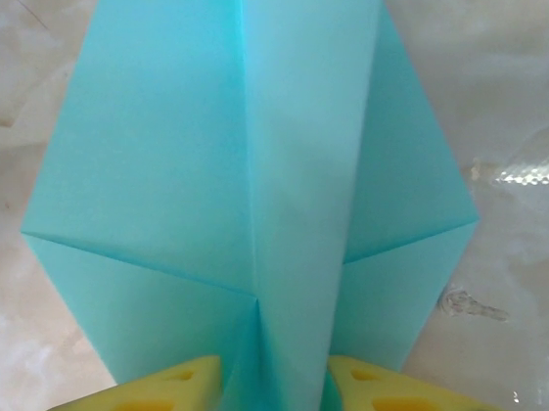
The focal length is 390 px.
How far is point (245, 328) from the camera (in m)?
0.102
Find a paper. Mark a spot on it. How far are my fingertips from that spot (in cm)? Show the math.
Where the fingertips would meet: at (274, 373), depth ≈ 9.3 cm
Paper: at (250, 200), depth ≈ 10.0 cm
Forward = object depth - fingertip depth = 10.0 - 9.3 = 0.7 cm
Right of the fingertips ≈ -0.6 cm
Down from the fingertips ≈ -4.3 cm
Straight-line distance = √(forward² + right² + down²) = √(0.7² + (-0.6)² + (-4.3)²) = 4.4 cm
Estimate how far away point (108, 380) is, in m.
0.120
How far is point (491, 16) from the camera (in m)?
0.077
